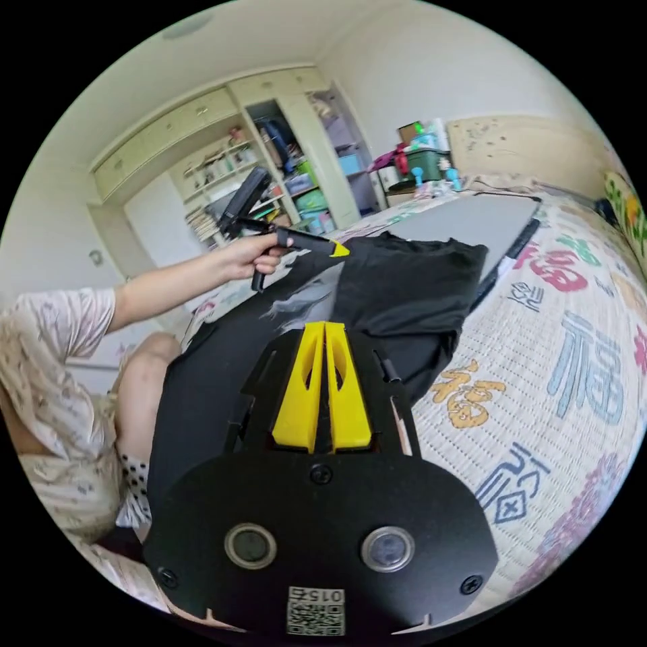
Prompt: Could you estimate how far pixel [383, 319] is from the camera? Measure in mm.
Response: 317 millimeters

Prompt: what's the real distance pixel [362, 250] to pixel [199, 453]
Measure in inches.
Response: 28.4 inches

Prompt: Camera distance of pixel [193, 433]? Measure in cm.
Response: 29.8 centimeters

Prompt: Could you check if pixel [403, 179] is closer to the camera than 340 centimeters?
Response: Yes

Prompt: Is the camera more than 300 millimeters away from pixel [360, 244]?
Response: Yes

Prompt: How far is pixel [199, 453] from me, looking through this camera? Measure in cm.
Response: 25.8 centimeters

